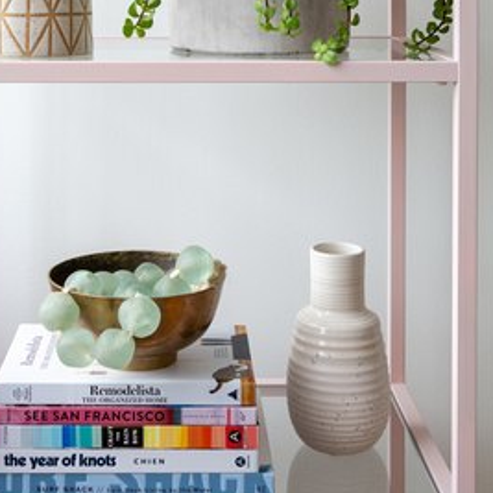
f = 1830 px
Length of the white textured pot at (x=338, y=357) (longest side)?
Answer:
0.21 metres
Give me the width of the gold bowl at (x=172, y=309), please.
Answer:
0.16 metres
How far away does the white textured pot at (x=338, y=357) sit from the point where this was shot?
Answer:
1.80 metres
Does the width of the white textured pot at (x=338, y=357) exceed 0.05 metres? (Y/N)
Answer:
Y
